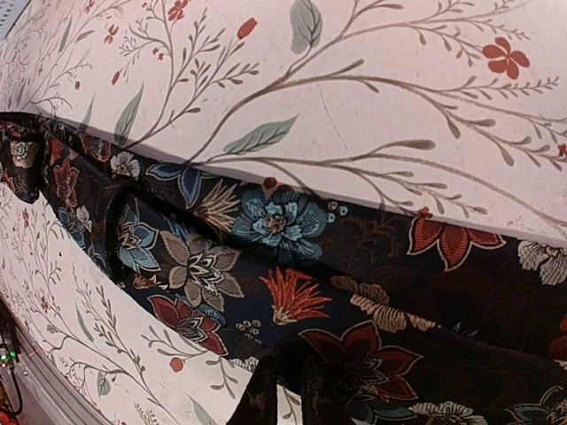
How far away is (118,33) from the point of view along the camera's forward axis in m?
0.14

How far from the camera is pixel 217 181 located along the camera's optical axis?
0.342 feet

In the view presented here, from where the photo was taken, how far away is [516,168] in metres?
0.07

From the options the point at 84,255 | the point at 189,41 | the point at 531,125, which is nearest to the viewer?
the point at 531,125

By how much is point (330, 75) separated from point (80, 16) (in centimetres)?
21.0

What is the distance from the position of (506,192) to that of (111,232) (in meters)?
0.14

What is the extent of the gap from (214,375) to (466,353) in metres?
0.10

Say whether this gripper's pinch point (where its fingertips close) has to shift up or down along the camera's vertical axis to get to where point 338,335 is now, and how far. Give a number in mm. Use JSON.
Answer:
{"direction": "up", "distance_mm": 17}

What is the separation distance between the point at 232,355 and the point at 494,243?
0.09m

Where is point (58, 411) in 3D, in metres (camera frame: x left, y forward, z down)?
(0.240, 0.208, 0.213)

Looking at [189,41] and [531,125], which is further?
[189,41]

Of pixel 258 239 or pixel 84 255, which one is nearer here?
pixel 258 239

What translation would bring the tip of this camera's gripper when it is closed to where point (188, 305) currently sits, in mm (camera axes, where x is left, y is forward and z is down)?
(37, 10, -18)

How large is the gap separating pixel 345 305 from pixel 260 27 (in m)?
0.10

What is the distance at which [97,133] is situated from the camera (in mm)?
141

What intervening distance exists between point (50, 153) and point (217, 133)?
13.1cm

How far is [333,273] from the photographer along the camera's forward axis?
87 mm

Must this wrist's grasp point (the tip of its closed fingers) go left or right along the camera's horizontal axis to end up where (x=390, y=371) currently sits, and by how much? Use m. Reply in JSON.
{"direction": "right", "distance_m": 0.029}

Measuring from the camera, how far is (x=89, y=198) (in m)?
0.12

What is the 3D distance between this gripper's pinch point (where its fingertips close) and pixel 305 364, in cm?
1.0

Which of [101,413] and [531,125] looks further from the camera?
[101,413]

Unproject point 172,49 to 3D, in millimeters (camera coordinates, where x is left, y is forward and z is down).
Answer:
(50, 116, -72)

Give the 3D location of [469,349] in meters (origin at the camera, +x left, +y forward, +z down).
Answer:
(-0.049, 0.064, 0.037)

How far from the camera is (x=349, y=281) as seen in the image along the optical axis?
8.5 centimetres

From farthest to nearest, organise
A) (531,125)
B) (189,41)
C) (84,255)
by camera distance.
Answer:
(84,255)
(189,41)
(531,125)

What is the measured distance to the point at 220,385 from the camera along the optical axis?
11.3 centimetres

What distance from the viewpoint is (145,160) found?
11.8cm
